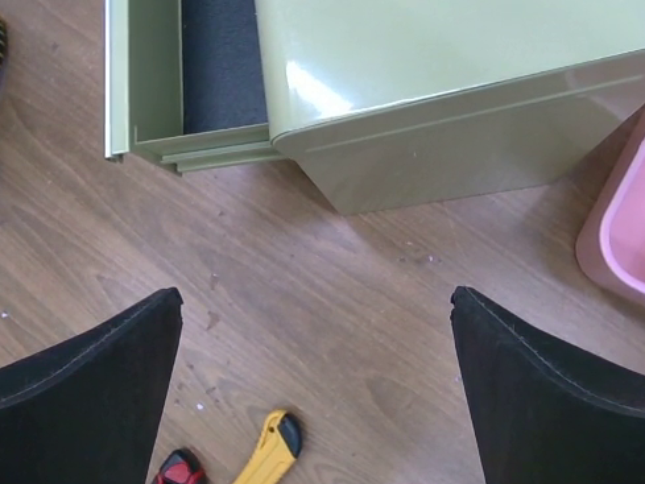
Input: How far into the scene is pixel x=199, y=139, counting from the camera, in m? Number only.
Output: 0.265
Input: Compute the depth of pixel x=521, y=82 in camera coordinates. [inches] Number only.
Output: 6.8
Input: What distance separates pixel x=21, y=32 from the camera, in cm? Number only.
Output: 44.4
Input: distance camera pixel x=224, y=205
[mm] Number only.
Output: 391
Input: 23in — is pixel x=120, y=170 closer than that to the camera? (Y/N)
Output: Y.
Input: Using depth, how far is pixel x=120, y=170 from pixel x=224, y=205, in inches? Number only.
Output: 3.7
